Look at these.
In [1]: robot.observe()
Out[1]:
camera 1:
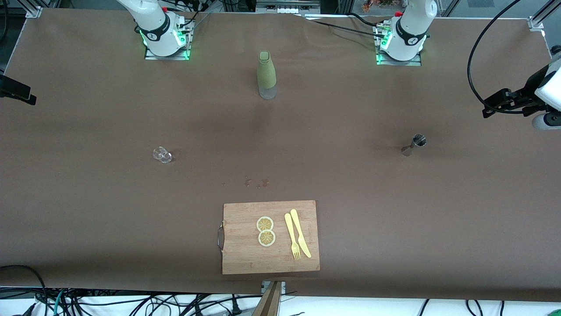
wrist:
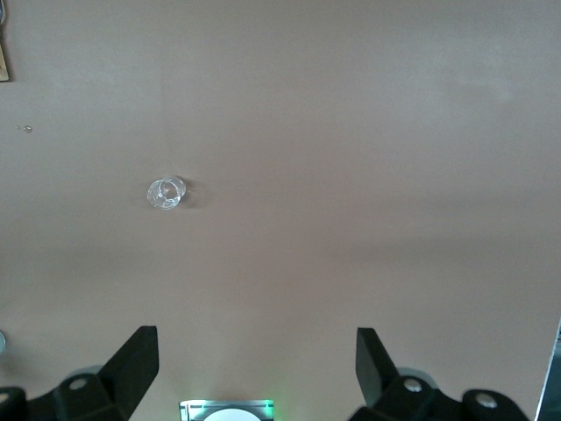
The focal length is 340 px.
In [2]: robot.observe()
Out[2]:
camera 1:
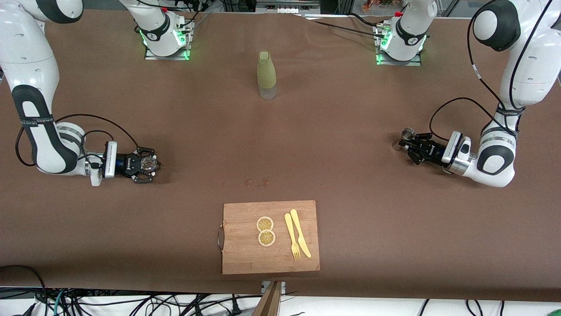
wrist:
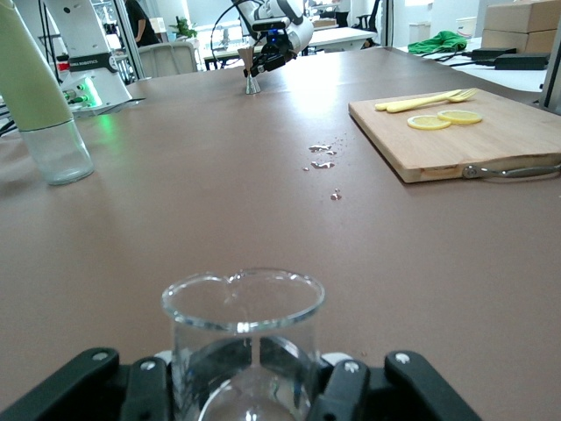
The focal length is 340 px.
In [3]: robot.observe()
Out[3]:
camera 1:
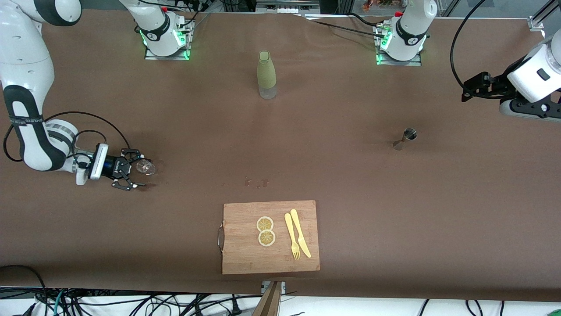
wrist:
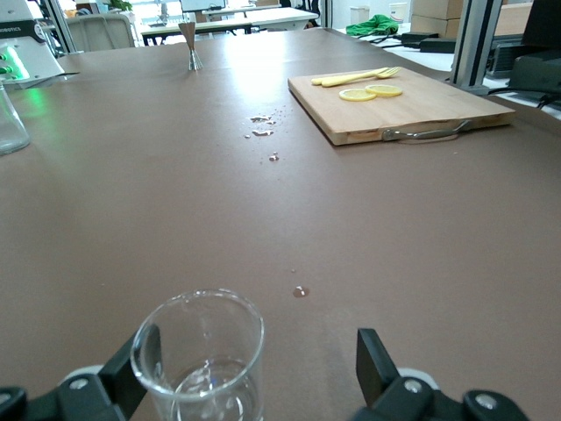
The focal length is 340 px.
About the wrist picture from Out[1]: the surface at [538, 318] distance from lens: 67.8 cm
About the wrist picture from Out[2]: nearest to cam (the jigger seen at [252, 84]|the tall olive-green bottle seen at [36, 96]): the tall olive-green bottle
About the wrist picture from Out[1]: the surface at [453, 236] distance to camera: 62.7 cm
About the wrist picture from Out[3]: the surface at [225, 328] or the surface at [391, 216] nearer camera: the surface at [225, 328]
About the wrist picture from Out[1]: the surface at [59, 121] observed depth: 55.5 cm
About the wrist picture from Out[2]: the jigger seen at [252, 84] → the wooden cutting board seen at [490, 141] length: 67.6 cm
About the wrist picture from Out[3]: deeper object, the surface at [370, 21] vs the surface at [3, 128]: the surface at [370, 21]
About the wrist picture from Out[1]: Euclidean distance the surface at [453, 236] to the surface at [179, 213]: 50.3 cm
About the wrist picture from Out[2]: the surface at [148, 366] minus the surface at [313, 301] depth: -7.5 cm
